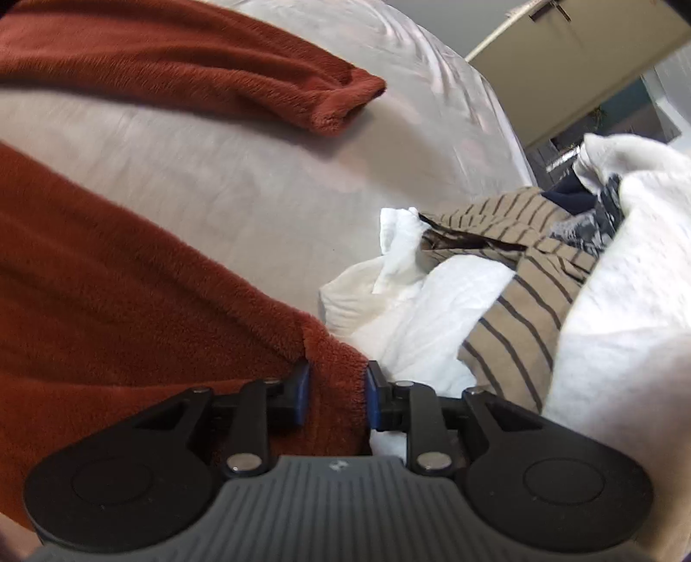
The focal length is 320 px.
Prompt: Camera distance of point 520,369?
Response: 0.095m

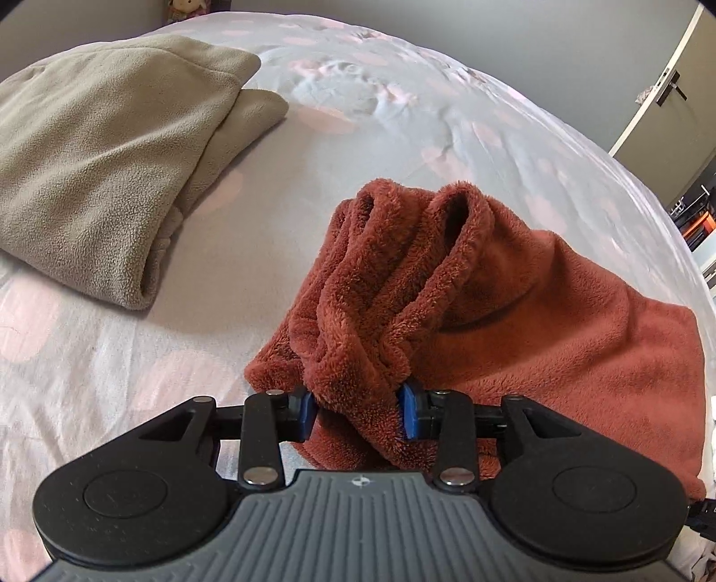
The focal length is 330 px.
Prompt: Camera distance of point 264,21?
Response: 0.627m

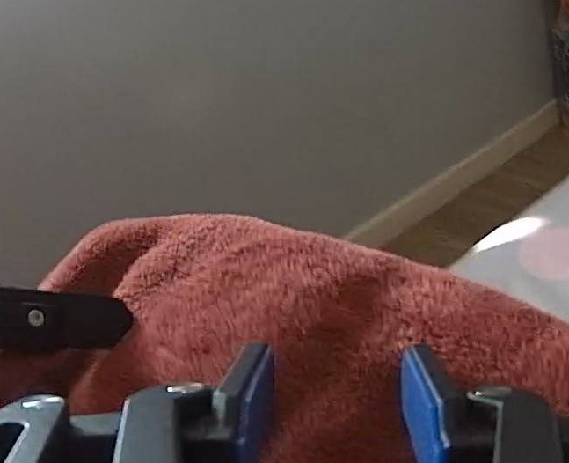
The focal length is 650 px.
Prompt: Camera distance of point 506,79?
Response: 1.573m

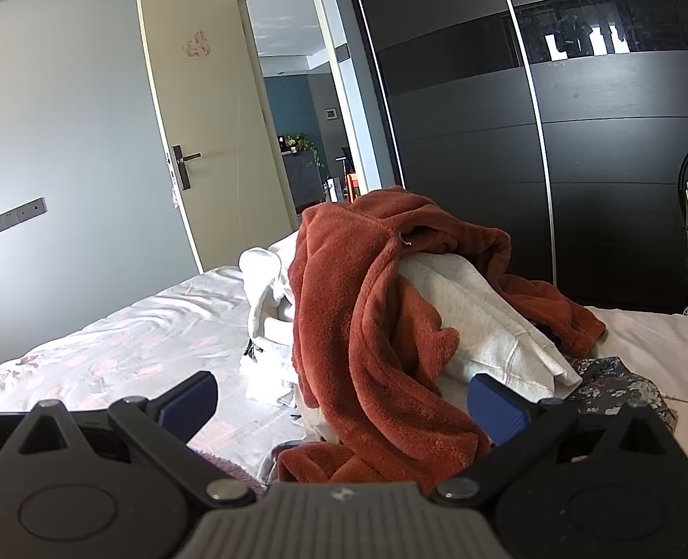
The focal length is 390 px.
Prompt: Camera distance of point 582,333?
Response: 0.538m

